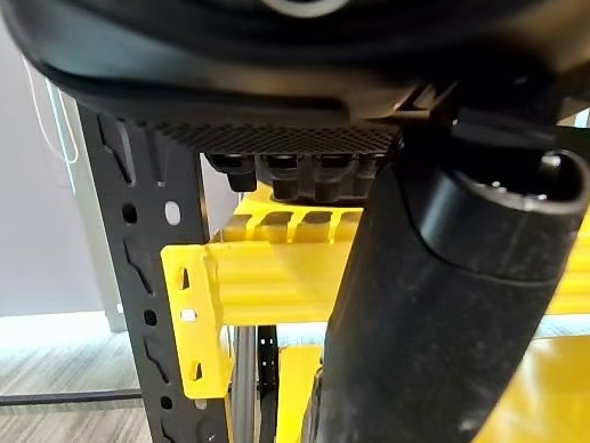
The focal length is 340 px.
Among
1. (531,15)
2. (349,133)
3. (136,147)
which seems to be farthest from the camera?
(136,147)

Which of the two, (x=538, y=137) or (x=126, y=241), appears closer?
(x=538, y=137)

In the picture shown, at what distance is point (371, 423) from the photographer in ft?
0.23

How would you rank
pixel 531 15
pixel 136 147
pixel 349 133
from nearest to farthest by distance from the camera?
pixel 531 15
pixel 349 133
pixel 136 147

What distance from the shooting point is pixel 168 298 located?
21.5 cm

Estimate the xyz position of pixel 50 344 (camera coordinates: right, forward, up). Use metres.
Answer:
(-0.800, 1.177, -0.404)

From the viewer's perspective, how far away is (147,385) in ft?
0.78

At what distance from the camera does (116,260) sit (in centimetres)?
21.0

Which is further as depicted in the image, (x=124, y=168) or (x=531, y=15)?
(x=124, y=168)

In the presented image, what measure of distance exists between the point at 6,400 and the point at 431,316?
126.4 centimetres

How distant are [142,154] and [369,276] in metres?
0.16

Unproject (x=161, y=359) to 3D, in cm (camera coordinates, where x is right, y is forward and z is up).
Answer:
(-8.7, 23.1, -9.0)

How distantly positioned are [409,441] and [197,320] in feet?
0.55

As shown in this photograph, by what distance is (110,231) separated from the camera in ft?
0.67

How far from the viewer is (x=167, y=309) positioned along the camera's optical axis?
217 mm

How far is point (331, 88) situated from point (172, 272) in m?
0.18

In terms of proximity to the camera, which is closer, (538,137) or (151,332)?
(538,137)

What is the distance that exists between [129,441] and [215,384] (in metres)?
0.78

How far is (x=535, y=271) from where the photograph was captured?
5.2cm

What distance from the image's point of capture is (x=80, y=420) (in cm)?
88.2

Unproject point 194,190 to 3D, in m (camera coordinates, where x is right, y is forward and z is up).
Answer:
(-0.055, 0.193, 0.017)

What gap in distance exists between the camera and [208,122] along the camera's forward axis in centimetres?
6.1

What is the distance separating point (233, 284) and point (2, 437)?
103.3 centimetres
